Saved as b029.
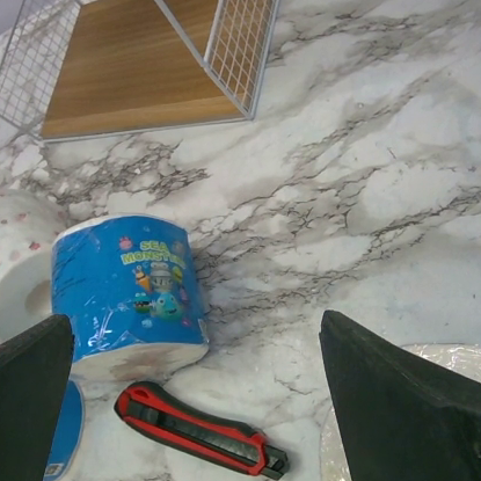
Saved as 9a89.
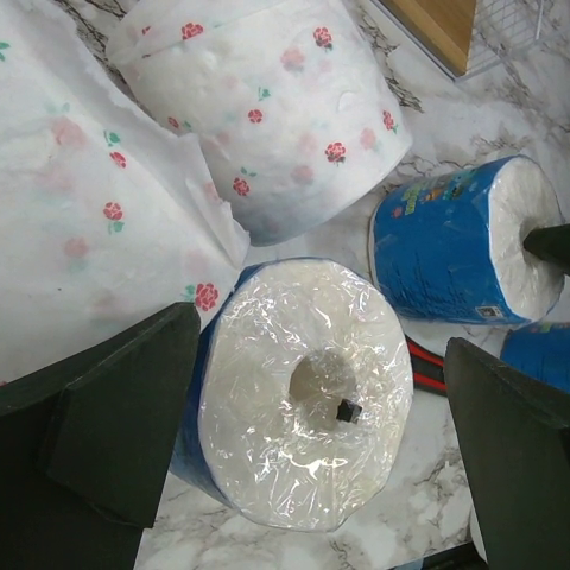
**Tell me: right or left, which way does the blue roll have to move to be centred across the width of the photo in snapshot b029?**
Right.

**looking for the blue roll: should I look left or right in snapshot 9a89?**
Right.

